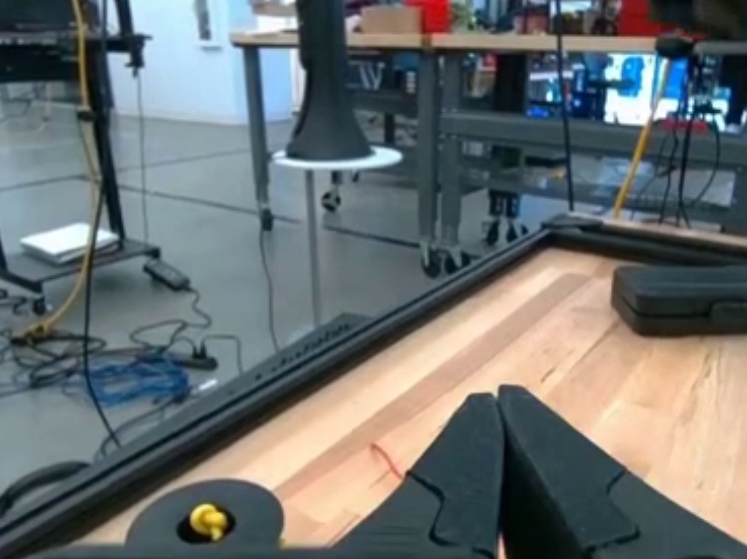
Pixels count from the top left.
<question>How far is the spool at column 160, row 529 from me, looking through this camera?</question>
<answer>about 285 millimeters</answer>
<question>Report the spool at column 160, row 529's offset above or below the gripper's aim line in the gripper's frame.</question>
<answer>132 millimeters down</answer>
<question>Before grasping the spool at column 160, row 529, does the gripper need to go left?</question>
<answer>yes</answer>
